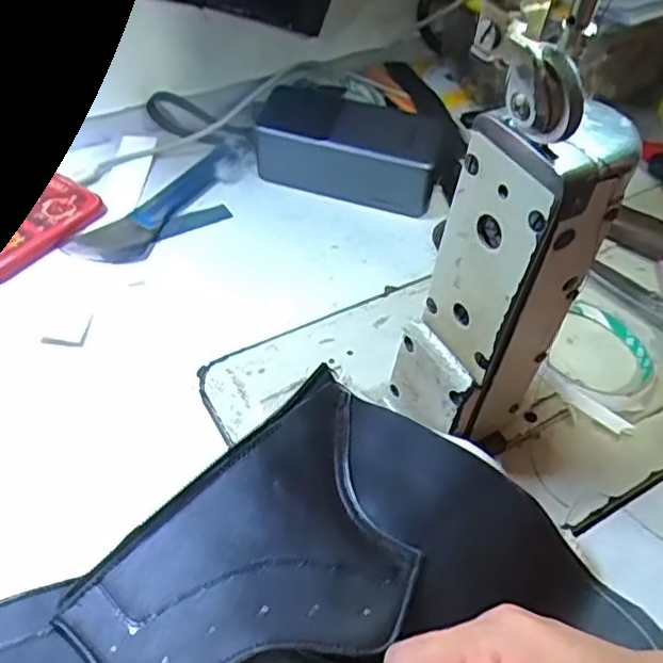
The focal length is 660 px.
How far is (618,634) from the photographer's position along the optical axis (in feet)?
0.944

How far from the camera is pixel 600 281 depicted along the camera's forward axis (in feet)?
1.415

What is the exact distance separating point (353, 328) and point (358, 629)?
0.185 metres

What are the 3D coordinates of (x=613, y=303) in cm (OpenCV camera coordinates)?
(18.1, -1.8, 42.6)

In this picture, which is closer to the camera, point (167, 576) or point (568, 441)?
point (167, 576)

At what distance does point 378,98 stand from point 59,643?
0.467 m

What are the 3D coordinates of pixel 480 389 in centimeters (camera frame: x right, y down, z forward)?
(6.7, 2.6, 30.0)

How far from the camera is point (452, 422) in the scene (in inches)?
12.34

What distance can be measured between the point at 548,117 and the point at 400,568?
0.612 ft

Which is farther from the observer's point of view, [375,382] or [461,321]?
[375,382]

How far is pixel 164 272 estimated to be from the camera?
42.1 cm

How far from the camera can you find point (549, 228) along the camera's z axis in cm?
22.8

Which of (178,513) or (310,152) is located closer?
(178,513)

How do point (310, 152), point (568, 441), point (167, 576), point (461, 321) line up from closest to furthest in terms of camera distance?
point (167, 576), point (461, 321), point (568, 441), point (310, 152)

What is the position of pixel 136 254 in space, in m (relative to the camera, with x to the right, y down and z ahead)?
(-0.125, -0.050, 0.425)

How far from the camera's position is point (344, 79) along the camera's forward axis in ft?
1.856

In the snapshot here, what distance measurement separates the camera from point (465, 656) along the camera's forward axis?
0.735 ft

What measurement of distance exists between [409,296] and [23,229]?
9.72 inches

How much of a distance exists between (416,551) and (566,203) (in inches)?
6.15

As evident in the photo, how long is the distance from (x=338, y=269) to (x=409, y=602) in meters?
0.228

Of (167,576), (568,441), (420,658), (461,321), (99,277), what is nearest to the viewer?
(420,658)

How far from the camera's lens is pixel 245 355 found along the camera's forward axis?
0.380m

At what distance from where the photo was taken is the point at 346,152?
460 mm
